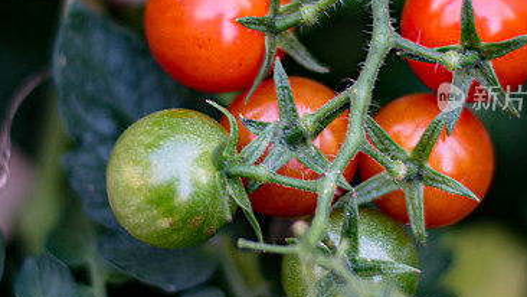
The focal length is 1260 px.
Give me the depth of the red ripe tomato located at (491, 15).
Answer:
228 millimeters
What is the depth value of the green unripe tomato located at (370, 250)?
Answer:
216 millimeters
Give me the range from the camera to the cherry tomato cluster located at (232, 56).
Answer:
233 millimeters
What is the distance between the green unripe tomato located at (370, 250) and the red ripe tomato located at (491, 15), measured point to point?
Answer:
49 millimeters
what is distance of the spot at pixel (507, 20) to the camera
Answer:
229 millimeters
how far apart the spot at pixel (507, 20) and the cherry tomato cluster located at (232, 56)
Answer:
51 millimeters
